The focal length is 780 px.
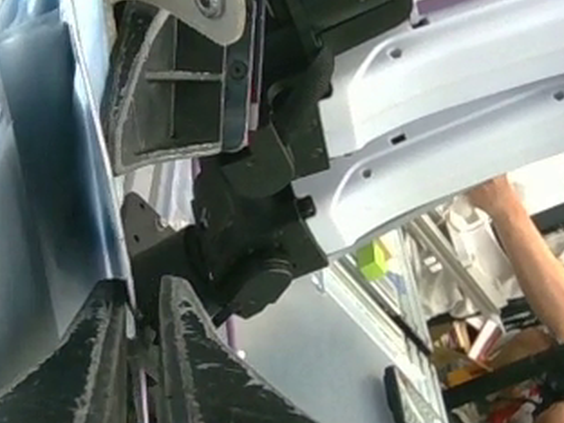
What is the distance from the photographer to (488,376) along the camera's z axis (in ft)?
11.394

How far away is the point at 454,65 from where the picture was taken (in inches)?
15.44

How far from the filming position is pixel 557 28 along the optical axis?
0.388 m

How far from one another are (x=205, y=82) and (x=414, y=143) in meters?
0.225

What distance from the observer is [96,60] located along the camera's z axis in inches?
7.01

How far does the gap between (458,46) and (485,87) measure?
33 millimetres

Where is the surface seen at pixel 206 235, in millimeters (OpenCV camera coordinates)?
(-48, 15, 479)

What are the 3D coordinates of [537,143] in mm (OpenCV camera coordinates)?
(134, -37, 447)

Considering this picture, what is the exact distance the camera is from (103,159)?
0.151 m

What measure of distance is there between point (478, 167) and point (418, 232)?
3.085 feet

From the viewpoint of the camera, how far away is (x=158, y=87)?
22.3cm

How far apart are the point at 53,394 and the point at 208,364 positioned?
0.068 feet

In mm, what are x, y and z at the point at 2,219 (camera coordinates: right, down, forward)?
(-51, 1, 137)

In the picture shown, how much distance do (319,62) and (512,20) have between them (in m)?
0.096

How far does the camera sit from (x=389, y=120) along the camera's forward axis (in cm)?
40.7

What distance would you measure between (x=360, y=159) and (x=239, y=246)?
0.280 feet

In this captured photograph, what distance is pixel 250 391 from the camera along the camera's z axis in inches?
3.65

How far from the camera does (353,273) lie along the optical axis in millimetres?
990
